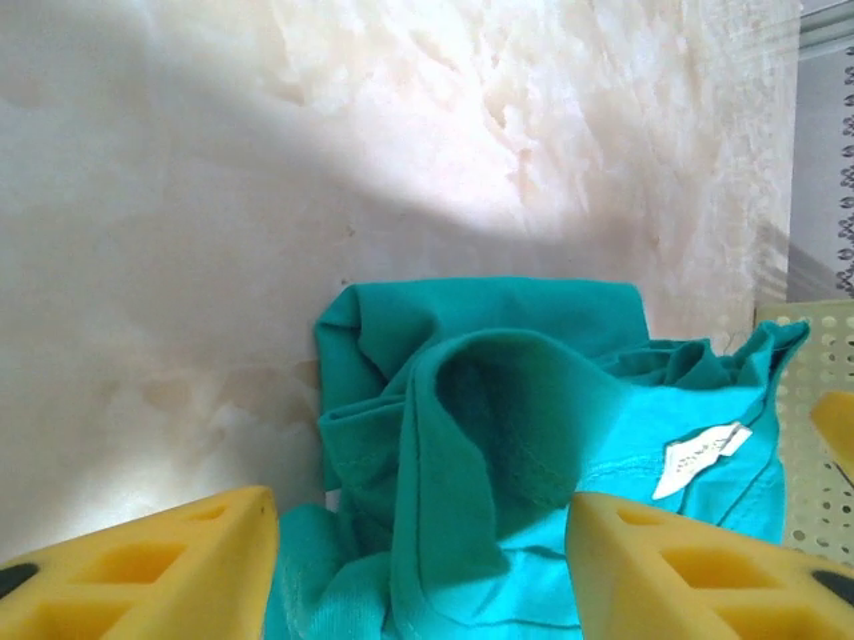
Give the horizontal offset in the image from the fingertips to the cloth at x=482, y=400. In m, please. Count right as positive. 0.012
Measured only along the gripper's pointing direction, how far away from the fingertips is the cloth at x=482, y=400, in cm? 2.3
